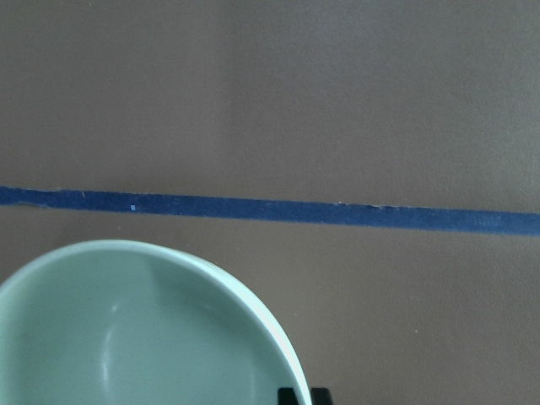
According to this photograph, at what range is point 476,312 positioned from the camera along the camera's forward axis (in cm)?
17.4

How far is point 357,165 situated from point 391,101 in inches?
1.32

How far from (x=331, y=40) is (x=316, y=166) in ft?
0.198

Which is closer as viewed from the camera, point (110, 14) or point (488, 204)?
point (488, 204)

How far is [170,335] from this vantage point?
0.183m

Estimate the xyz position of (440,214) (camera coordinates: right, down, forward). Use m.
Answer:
(0.077, 0.006, 0.177)

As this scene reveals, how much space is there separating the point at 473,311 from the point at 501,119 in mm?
88

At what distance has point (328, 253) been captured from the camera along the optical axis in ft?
0.596

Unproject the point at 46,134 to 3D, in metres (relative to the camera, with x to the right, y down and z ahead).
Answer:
(-0.114, -0.034, 0.199)

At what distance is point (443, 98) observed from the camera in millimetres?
179

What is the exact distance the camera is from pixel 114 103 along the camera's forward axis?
0.196 m

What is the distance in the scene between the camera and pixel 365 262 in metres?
0.180

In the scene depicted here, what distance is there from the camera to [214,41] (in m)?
0.191

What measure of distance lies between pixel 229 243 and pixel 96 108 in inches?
3.77

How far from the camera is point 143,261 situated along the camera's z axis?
0.579 feet

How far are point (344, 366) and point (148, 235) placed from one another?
111 mm

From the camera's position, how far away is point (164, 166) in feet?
0.628

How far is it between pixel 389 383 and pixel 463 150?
0.111 metres

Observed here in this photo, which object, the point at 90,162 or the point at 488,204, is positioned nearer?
the point at 488,204

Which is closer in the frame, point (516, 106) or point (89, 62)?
point (516, 106)

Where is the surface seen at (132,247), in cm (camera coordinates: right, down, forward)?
(-6.2, 2.1, 17.5)
